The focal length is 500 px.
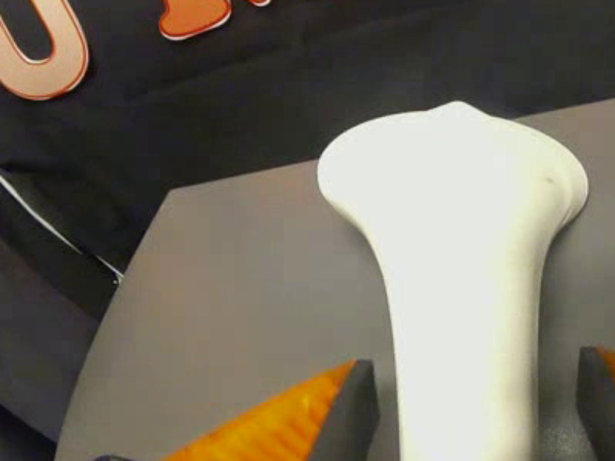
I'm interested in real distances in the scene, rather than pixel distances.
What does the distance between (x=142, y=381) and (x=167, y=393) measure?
22 millimetres

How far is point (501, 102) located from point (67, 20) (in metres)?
0.772

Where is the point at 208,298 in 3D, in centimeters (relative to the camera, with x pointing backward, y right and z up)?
(-27.2, -5.5, -4.3)

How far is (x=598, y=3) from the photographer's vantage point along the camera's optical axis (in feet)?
2.040

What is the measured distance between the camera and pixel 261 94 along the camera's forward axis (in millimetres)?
801

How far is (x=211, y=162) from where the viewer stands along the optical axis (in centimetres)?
91.6

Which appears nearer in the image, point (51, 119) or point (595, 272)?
point (595, 272)

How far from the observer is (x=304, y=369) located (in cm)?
20.6

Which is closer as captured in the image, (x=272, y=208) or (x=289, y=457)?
(x=289, y=457)

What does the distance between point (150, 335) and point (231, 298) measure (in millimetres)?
56

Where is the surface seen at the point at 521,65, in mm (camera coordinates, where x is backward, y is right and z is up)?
(-724, 340, 309)

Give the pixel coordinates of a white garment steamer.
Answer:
[457,238]

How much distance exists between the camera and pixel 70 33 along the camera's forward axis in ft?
2.390

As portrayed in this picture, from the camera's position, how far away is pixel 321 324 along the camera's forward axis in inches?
8.74

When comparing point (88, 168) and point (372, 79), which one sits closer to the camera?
point (372, 79)

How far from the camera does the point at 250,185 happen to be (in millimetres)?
353

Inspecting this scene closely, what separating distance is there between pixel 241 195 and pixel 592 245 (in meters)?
0.234

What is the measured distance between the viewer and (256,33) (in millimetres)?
716
